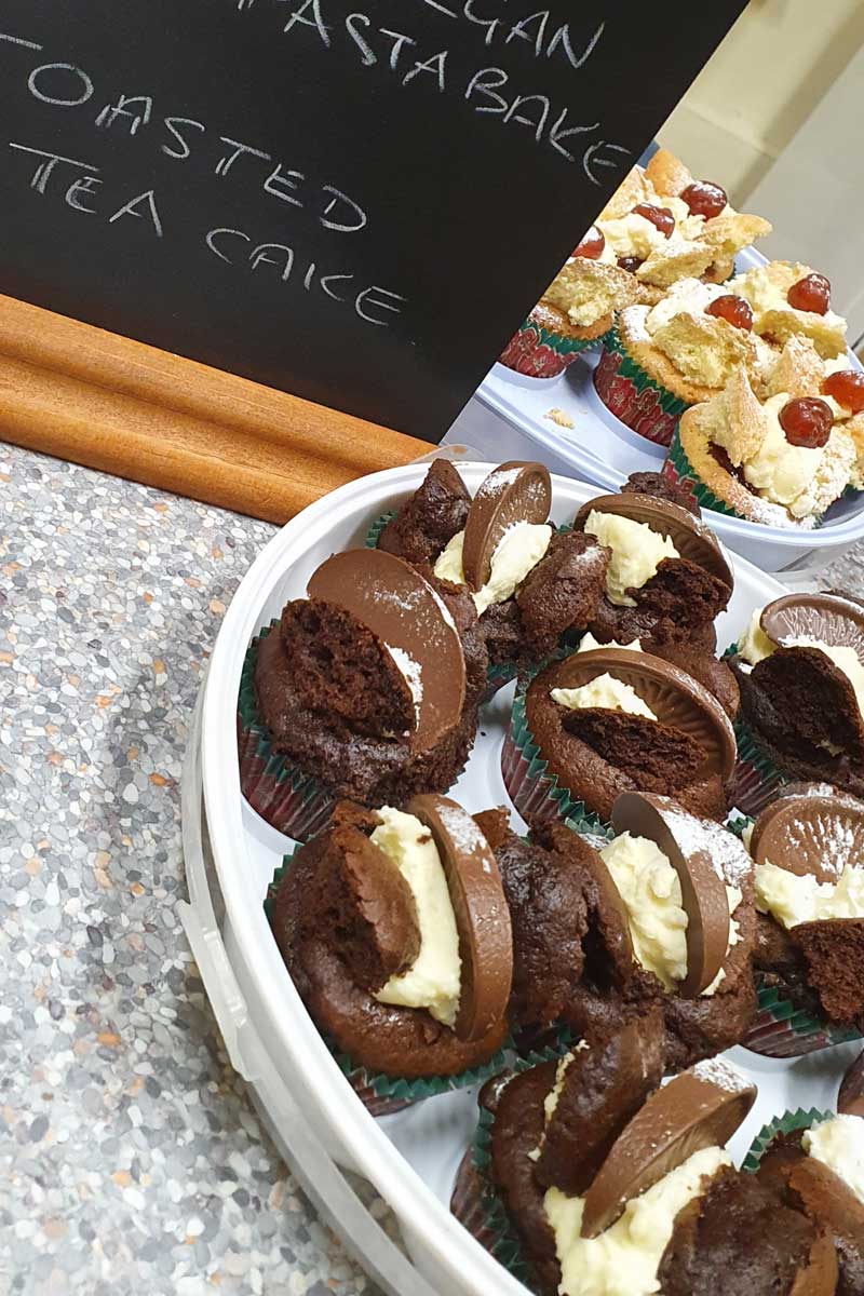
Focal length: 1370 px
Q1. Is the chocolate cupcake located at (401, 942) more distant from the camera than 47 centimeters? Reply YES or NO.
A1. NO

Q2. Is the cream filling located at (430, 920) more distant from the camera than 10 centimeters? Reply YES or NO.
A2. YES

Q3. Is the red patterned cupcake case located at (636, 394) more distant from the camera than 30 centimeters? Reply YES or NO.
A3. YES

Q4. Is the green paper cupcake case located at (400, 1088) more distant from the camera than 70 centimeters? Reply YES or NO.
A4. NO

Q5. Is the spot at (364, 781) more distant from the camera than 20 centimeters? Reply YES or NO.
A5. YES

